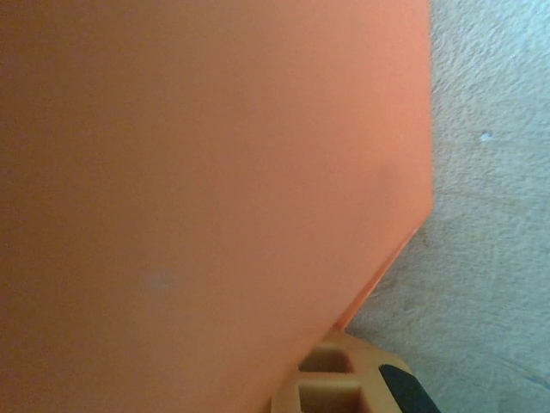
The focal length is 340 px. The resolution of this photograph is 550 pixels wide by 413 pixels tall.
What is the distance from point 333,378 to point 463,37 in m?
0.062

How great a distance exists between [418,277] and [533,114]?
34 millimetres

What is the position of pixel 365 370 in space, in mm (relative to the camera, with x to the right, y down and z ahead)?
(17, 31, 62)

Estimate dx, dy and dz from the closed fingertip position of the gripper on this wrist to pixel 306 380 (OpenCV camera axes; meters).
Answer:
(0.005, -0.003, -0.035)

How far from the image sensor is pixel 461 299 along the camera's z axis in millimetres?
63

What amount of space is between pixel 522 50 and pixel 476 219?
0.089 ft

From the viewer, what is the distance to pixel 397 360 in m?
0.066

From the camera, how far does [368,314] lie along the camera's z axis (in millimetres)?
76

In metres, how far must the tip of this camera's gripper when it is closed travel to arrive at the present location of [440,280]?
0.047

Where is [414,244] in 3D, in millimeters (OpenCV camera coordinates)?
(28, 8, 67)

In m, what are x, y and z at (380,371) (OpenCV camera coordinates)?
(0.020, 0.030, 0.061)

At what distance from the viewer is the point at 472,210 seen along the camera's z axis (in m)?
0.059

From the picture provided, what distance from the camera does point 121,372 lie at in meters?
0.038

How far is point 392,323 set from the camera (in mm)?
73

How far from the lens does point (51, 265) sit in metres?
0.034

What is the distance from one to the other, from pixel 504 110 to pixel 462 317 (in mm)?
37

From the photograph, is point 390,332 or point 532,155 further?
point 390,332

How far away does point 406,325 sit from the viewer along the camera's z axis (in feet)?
0.231

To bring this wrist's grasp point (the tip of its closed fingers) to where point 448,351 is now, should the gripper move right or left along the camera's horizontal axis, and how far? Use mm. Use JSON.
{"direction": "right", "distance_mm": 34}

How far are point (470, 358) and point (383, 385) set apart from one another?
0.019 m

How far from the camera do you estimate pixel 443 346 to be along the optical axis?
6.6 centimetres
